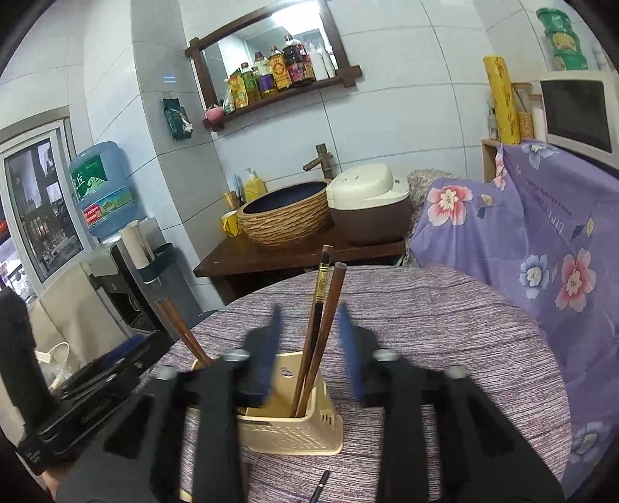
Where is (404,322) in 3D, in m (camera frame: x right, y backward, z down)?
(0.166, -0.380, 0.128)

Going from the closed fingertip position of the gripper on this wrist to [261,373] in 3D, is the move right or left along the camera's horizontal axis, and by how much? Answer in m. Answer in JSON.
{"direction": "left", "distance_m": 0.018}

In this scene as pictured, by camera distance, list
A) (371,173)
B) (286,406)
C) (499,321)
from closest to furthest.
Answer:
(286,406) < (499,321) < (371,173)

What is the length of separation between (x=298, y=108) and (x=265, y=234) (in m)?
0.606

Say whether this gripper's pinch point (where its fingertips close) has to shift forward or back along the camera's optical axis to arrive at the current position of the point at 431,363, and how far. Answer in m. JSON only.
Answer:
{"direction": "forward", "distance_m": 0.164}

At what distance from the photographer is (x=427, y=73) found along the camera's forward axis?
71.8 centimetres

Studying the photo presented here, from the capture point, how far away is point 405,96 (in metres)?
0.802

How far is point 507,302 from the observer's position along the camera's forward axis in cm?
31.3

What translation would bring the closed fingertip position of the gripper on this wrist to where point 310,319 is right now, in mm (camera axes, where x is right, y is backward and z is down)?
(-1, -67, 23)

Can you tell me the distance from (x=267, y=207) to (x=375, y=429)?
90.8 centimetres

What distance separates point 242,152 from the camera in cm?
108.3

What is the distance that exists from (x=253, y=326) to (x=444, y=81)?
1.163 m

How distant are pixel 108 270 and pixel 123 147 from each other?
53.8 cm

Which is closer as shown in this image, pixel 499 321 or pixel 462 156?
pixel 499 321

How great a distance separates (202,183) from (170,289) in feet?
1.660

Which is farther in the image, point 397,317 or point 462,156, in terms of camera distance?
point 462,156

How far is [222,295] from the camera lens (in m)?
1.019

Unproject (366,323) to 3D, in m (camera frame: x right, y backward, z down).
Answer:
(0.102, -0.410, 0.135)

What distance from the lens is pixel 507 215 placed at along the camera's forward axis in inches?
20.49

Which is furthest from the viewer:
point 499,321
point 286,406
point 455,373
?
point 499,321

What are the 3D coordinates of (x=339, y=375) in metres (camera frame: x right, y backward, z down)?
(0.045, -0.332, 0.196)

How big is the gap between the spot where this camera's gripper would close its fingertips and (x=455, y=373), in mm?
83

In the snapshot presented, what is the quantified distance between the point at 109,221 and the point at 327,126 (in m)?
1.015

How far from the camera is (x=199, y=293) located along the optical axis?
1049 mm

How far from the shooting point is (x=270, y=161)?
1081mm

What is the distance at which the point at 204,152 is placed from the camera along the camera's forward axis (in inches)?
39.77

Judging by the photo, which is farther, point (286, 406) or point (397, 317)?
point (397, 317)
